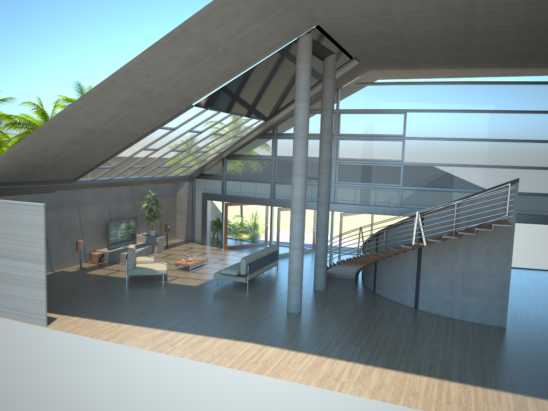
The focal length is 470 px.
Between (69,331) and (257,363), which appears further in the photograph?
(69,331)

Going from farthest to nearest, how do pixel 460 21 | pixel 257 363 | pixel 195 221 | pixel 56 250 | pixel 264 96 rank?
1. pixel 195 221
2. pixel 56 250
3. pixel 264 96
4. pixel 460 21
5. pixel 257 363

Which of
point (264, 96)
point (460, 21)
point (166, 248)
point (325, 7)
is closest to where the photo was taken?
point (325, 7)

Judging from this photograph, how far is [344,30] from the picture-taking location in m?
11.8

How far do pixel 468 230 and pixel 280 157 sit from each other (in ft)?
30.0

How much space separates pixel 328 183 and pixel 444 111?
562cm

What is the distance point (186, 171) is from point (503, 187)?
1227 centimetres

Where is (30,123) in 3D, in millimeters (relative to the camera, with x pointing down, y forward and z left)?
(-3445, 20031, 10289)

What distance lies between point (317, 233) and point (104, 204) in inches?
324

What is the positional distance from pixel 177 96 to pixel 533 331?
10312 millimetres

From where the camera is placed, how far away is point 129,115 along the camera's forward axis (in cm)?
1157

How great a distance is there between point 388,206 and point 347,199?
151 centimetres

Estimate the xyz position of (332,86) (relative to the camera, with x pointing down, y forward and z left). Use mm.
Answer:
(-3430, 13672, -1673)

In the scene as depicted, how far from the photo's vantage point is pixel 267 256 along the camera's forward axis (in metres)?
15.5

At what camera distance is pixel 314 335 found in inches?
418

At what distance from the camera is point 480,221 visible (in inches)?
455

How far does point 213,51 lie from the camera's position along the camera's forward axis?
10.2 m

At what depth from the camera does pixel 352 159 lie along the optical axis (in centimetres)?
1760

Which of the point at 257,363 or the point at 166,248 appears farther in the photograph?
the point at 166,248

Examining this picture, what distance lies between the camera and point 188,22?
8.70 metres

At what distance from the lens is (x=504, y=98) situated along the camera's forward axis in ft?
52.8

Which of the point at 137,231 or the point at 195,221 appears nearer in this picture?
the point at 137,231

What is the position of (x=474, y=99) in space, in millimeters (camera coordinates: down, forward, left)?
(-3646, 16290, -6898)
